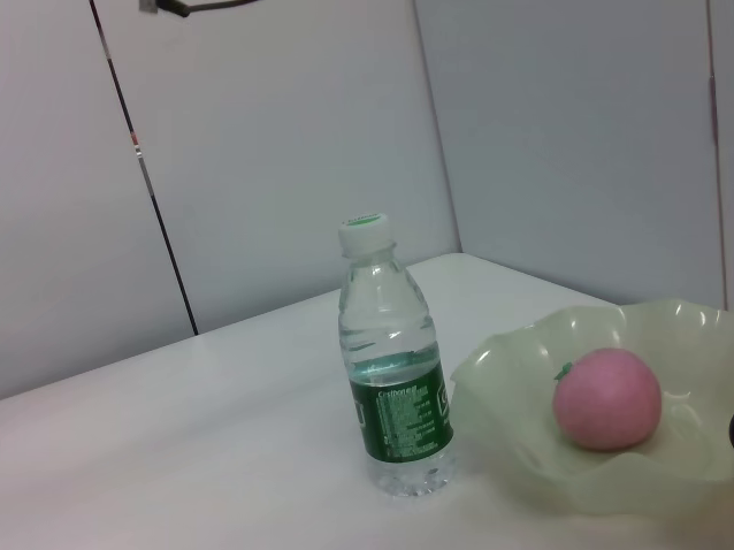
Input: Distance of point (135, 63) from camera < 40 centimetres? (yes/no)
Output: no
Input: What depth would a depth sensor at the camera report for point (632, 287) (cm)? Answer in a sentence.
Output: Point (632, 287) is at a depth of 64.6 centimetres.
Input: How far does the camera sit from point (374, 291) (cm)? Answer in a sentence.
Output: In camera coordinates, point (374, 291) has a depth of 41.0 centimetres.
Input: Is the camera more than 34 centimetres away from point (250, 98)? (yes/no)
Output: yes
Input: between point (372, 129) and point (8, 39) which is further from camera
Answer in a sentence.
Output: Of point (372, 129) and point (8, 39), the more remote from the camera is point (372, 129).
